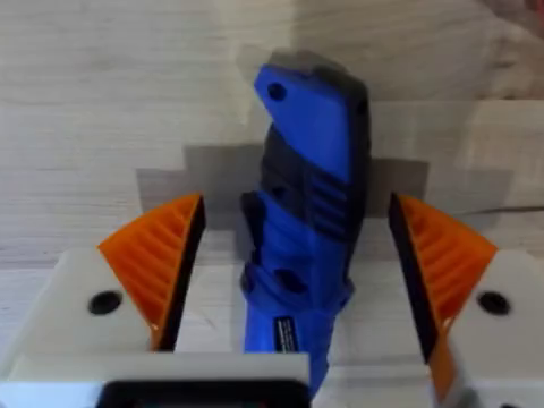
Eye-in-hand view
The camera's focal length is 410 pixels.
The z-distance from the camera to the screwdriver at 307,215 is 17.2 centimetres.
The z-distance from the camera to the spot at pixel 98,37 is 17.4 centimetres.
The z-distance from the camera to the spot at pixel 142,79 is 18.2 centimetres.
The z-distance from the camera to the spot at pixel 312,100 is 17.4 centimetres.
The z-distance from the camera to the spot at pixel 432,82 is 18.0 centimetres.
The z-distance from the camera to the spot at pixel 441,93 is 18.3 centimetres.
